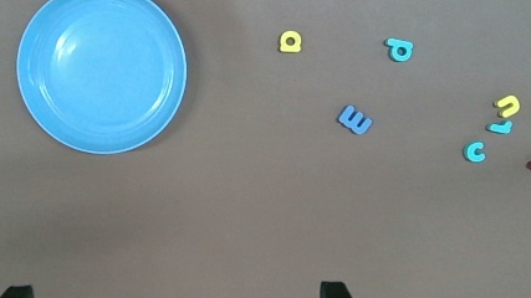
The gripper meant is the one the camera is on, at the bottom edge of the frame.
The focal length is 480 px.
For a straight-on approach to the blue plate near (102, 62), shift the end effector 12.0 centimeters to the left and 8.3 centimeters up.
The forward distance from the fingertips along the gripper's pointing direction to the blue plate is 42.4 centimeters.
